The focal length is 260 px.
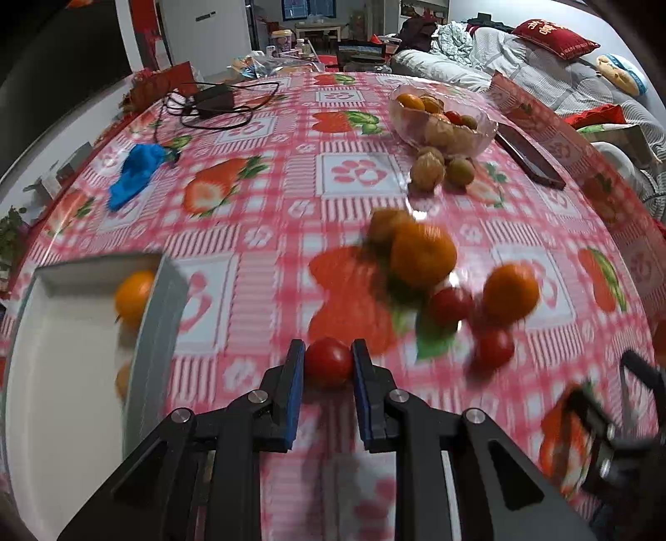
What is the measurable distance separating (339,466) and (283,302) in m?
0.092

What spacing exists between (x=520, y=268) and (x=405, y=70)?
2372mm

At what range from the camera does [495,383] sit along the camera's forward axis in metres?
0.111

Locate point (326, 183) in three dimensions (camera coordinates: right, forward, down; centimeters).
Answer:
(0.0, 19.9, -8.2)

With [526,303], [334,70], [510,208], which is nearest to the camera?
[526,303]

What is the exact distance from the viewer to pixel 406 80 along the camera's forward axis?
40.6 cm

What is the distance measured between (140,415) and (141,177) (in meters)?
0.258

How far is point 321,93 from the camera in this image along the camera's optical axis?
1.127 feet

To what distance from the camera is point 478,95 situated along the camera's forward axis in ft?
1.311

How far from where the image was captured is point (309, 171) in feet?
0.684

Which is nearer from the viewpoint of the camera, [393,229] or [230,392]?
[230,392]

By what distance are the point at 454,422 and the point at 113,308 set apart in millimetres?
211

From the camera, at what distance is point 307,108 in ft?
0.979

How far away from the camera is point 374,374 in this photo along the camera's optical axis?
8.9 centimetres

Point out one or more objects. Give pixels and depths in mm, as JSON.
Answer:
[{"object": "desk", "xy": [358, 174], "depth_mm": 204}, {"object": "white tray", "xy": [154, 333], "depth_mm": 109}, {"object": "cherry tomato", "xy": [329, 361], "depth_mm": 104}]

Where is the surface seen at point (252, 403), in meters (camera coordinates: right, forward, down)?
(-0.023, 0.072, 0.038)

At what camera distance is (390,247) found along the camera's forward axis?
0.152 meters

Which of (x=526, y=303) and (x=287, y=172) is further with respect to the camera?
(x=287, y=172)
